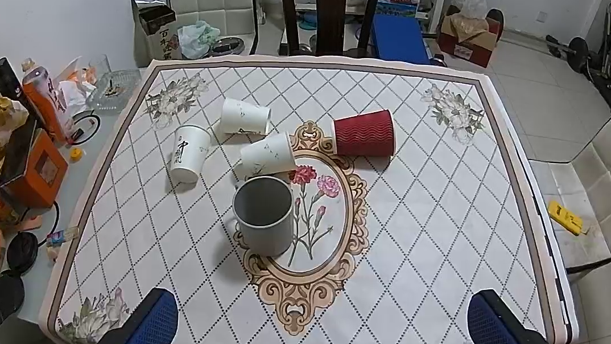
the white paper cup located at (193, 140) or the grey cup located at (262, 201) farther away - The white paper cup.
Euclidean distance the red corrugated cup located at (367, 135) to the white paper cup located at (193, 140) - 302 millimetres.
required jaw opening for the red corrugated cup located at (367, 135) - 100 millimetres.
